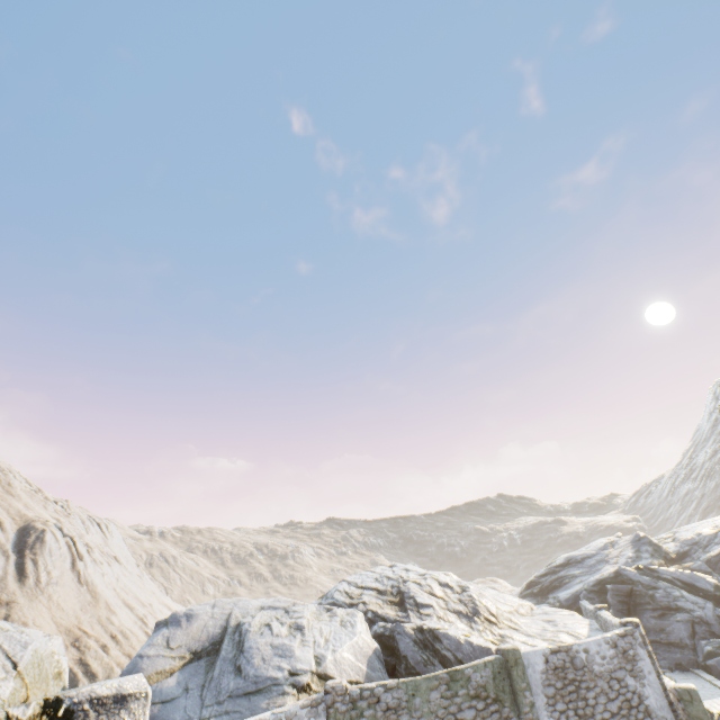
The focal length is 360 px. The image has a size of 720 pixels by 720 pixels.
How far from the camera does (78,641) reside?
2434 centimetres

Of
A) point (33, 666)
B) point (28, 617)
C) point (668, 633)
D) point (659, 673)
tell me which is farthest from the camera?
point (28, 617)

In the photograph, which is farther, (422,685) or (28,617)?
(28,617)

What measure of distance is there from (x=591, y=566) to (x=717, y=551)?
8756 mm

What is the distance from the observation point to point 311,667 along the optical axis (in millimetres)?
12445

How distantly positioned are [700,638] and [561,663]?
12.5 metres

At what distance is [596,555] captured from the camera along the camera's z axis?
30047mm

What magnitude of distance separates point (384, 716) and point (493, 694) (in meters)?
3.84

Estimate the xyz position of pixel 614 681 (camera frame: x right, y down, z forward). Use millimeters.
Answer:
(9323, 11752, 13172)

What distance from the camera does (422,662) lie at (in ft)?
46.8

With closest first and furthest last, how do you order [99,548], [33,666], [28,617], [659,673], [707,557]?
[33,666] → [659,673] → [28,617] → [707,557] → [99,548]

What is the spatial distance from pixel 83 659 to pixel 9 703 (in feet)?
68.1

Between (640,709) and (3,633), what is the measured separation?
20942 millimetres

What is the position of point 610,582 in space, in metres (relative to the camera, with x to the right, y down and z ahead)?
(16.48, 14.63, 23.70)

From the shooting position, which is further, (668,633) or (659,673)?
(668,633)

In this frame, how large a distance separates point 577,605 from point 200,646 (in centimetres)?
2479

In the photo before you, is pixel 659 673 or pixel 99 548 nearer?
pixel 659 673

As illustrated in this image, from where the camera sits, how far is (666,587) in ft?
70.3

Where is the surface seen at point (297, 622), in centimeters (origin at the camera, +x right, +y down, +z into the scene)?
(-262, 1101, 1509)

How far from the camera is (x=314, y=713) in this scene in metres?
10.7

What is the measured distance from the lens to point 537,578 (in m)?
32.8

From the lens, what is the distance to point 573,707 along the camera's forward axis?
40.7ft

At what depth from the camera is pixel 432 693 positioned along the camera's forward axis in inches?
459
